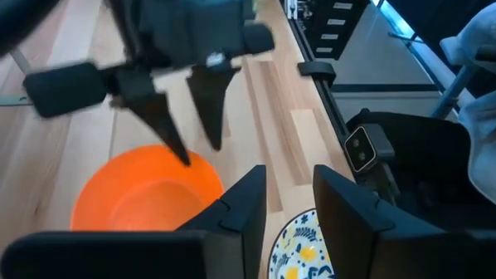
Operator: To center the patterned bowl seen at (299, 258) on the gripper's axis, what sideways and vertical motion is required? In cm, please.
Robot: 1.9 cm to the right, then 13.7 cm down
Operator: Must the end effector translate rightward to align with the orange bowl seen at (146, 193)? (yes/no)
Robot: No
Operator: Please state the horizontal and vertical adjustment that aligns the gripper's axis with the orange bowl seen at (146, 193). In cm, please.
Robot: 13.1 cm to the left, then 9.3 cm down
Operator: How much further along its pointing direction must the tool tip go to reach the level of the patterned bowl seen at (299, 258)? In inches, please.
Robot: 3.7 in
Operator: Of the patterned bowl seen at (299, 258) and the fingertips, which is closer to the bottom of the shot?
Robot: The patterned bowl seen at (299, 258)
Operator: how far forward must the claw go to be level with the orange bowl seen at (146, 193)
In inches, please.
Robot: 5.3 in
